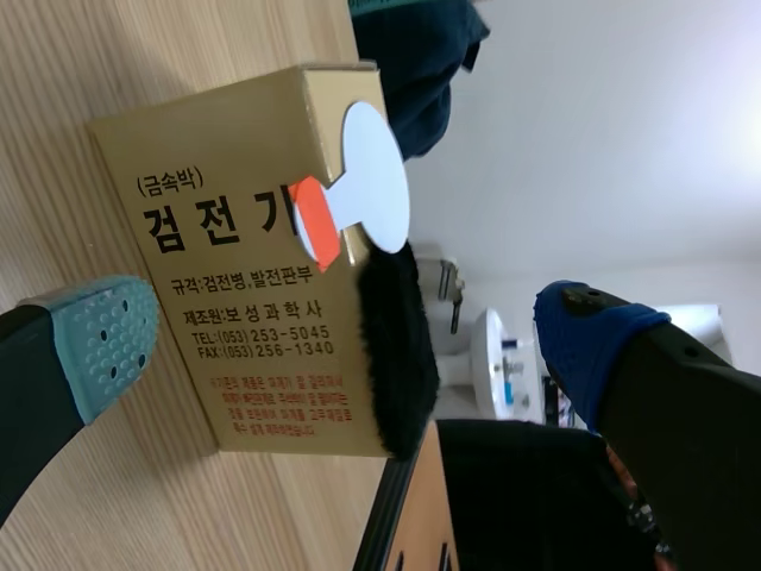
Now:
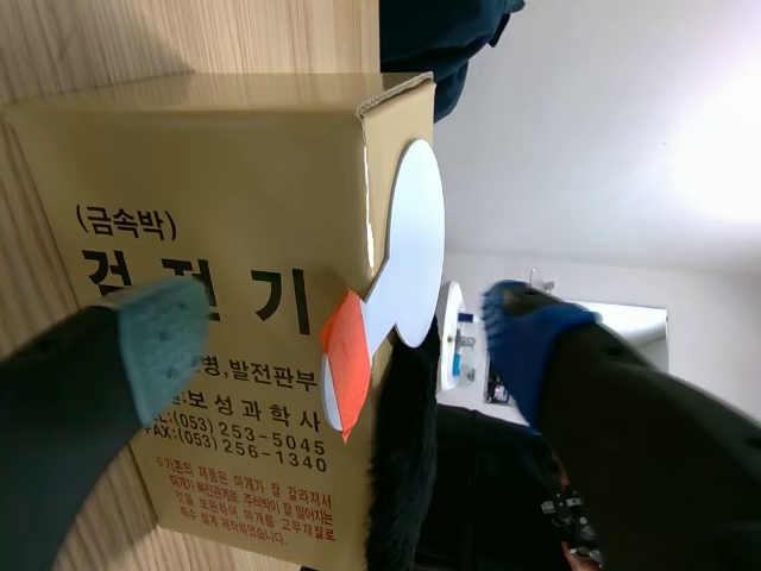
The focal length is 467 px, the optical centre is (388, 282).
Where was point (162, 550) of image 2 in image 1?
[225, 474]
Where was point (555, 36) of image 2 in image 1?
[536, 56]
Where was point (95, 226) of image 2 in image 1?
[150, 191]
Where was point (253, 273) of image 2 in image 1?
[256, 196]
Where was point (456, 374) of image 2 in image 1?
[509, 402]
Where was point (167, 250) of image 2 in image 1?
[198, 195]
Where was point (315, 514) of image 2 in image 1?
[333, 397]
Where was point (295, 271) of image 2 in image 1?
[282, 187]
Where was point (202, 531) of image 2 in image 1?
[253, 443]
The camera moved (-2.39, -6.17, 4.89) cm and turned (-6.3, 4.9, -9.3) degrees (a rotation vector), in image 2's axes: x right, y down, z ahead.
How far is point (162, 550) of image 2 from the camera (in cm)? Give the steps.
Match in image 1: (225, 474)
Lens distortion: small
Without the rotation = (225, 474) rotated by (6.3, -4.9, 9.3) degrees = (160, 391)
Disparity in y = 391 - 550 = -159 px
Pixels from centre = 391 - 282 = 109 px
Depth = (focal length * move down - pixels from centre * move ahead) / disparity = (467 * (-6.17) - 109 * 4.89) / (-159) = (-2881.39 - 533.01) / (-159) = -3414.4 / (-159) = 21.5 cm
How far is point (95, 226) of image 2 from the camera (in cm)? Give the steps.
Match in image 1: (150, 191)
Lens distortion: small
Without the rotation = (150, 191) rotated by (6.3, -4.9, 9.3) degrees = (112, 86)
Disparity in y = 86 - 226 = -140 px
Pixels from centre = 86 - 282 = -196 px
Depth = (focal length * move down - pixels from centre * move ahead) / disparity = (467 * (-6.17) - (-196) * 4.89) / (-140) = (-2881.39 - (-958.44)) / (-140) = -1922.95 / (-140) = 13.7 cm
